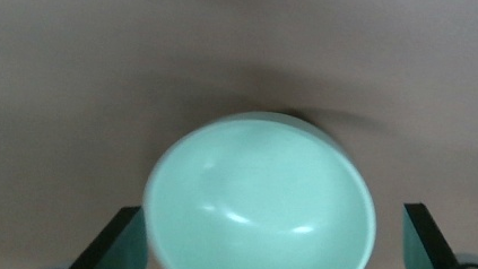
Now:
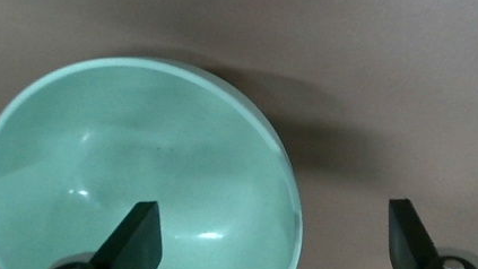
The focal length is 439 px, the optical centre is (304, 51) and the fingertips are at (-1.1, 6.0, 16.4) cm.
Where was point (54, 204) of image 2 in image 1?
[193, 218]
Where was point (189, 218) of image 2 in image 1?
[287, 218]
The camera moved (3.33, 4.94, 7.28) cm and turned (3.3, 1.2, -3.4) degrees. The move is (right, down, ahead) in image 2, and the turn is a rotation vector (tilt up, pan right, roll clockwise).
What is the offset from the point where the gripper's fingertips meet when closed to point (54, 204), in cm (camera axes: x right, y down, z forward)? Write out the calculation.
In image 1: (193, 218)
Lens distortion: small
Corrected for the turn = (193, 218) rotated by (-3.3, -1.2, 3.4) degrees = (170, 241)
Shift in x = 170 − 54 = 116 px
Pixels from centre = 170 − 304 = -134 px
Depth = (focal length × move right − pixels from centre × move ahead) ÷ shift = (439 × 3.33 − (-134) × 7.28) ÷ 116 = (1461.87 − (-975.52)) ÷ 116 = 2437.39 ÷ 116 = 21.0 cm
Right of the camera ≈ -12.1 cm
Down from the camera ≈ 7.4 cm
Offset = (right, down, depth) − fingertips = (-12.1, 7.4, 21.0) − (-1.1, 6.0, 16.4) = (-11.0, 1.4, 4.6) cm
If I closed now, would that point be between the fingertips? no
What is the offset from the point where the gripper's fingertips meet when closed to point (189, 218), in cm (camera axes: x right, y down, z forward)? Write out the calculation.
In image 1: (287, 218)
Lens distortion: small
Corrected for the turn = (287, 218) rotated by (-3.3, -1.2, 3.4) degrees = (266, 246)
Shift in x = 266 − 189 = 77 px
Pixels from centre = 266 − 304 = -38 px
Depth = (focal length × move right − pixels from centre × move ahead) ÷ shift = (439 × 3.33 − (-38) × 7.28) ÷ 77 = (1461.87 − (-276.64)) ÷ 77 = 1738.51 ÷ 77 = 22.6 cm
Right of the camera = (x − centre x) × depth ÷ focal length = (189 − 304) × 22.6 ÷ 439 = -5.9 cm
Down from the camera = (y − centre y) × depth ÷ focal length = (218 − 51) × 22.6 ÷ 439 = 8.6 cm
Offset = (right, down, depth) − fingertips = (-5.9, 8.6, 22.6) − (-1.1, 6.0, 16.4) = (-4.8, 2.6, 6.2) cm
If I closed now, would that point be between the fingertips? no
